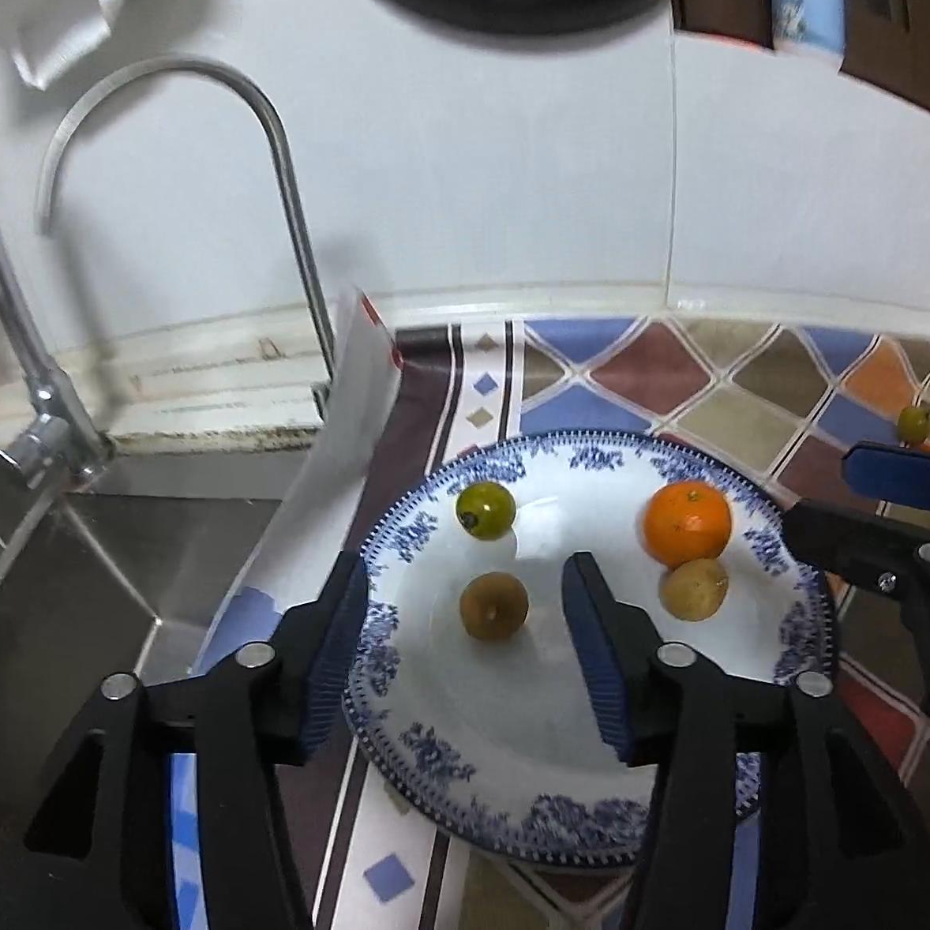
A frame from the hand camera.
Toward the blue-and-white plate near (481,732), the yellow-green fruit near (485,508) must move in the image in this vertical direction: down.
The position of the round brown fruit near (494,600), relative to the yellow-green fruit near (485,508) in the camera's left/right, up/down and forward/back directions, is 0.1 inches to the right, 1.1 inches down and 1.7 inches back.
